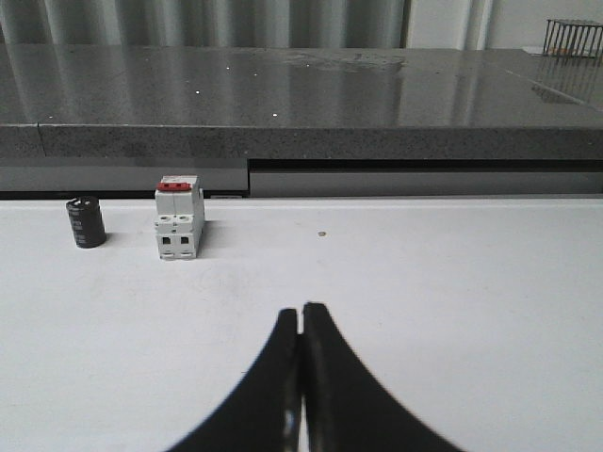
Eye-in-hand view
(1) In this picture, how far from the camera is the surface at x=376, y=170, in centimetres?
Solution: 58.1
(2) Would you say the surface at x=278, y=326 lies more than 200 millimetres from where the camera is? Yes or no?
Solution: no
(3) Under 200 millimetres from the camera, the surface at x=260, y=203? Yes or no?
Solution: no
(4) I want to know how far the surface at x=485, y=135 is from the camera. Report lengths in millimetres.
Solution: 539
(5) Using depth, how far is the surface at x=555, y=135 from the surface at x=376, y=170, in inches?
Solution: 8.1
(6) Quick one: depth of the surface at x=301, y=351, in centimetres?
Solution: 9.1
